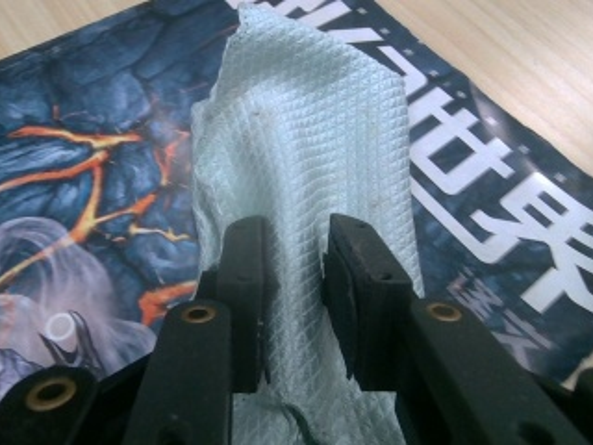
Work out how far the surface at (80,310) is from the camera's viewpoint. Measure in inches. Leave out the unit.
4.0

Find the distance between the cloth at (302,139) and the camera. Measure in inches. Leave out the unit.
4.0

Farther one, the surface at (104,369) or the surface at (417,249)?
surface at (417,249)

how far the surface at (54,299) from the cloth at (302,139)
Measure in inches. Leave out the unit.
3.1

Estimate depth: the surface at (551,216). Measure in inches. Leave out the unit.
5.3

